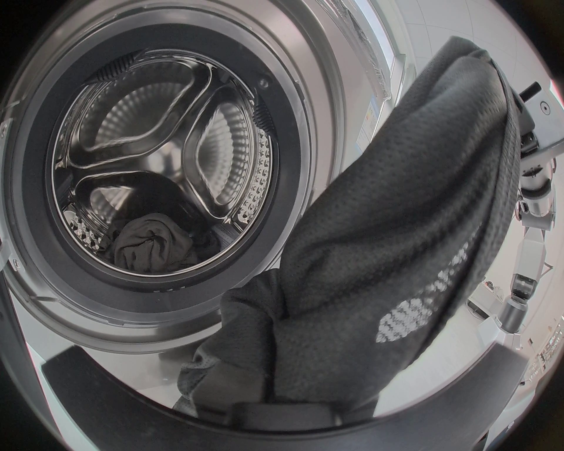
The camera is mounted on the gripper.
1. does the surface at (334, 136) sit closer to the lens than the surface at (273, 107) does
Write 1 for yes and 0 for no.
0
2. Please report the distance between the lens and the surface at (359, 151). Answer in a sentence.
It's roughly 0.243 metres from the lens.
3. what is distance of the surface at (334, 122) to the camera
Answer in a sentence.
The surface at (334, 122) sits about 0.177 metres away.
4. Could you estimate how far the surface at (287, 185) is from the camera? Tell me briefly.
Maybe 0.209 metres.
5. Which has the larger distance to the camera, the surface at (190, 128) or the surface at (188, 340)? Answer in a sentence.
The surface at (190, 128) is the farther one.
